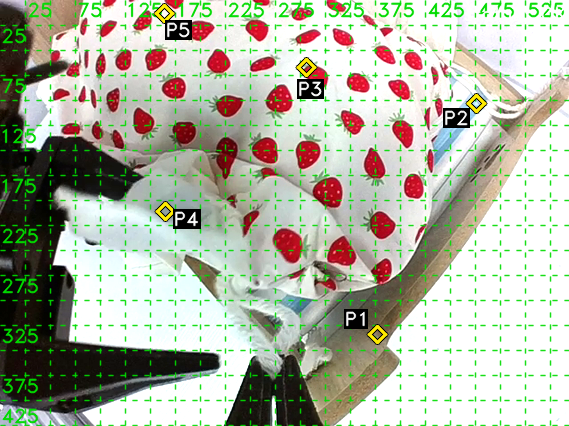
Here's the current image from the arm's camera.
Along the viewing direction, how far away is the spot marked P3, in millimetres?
177
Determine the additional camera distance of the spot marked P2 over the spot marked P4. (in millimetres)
128
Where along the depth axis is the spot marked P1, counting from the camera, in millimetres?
173
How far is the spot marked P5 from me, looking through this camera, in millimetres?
181
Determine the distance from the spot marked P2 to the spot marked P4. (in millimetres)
318
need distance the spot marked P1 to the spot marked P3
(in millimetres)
172
